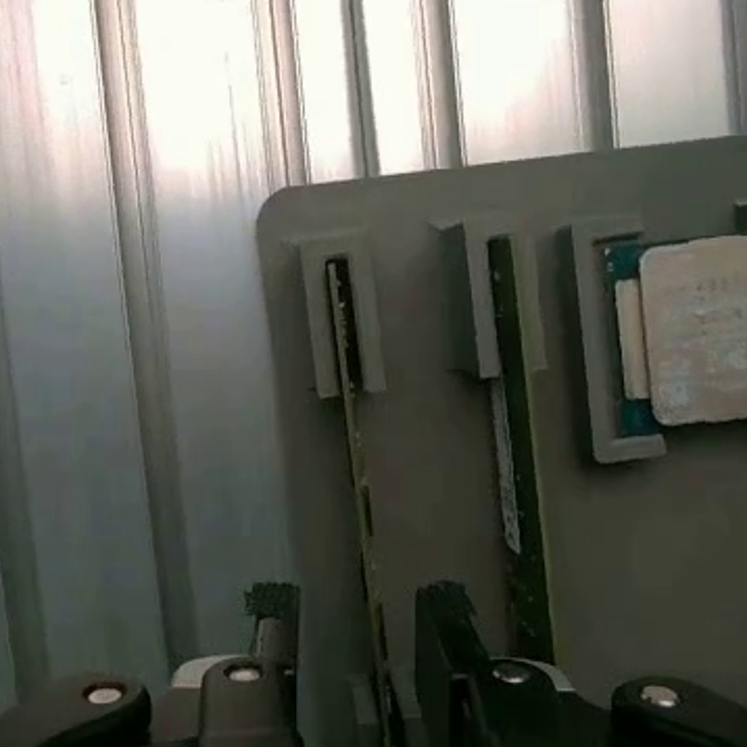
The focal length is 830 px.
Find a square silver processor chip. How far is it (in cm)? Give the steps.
Location: (718, 295)
Endpoints: (713, 238), (734, 418)
Span in pixels = √((734 - 713)² + (418 - 238)²) = 181 px
Actual span ≈ 4.3 cm
Distance from the camera = focal length · actual span / span in pixels = 830 · 4.3 / 181 = 19.7 cm
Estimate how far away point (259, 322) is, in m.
0.208
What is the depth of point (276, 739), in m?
0.086
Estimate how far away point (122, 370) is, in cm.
20.9
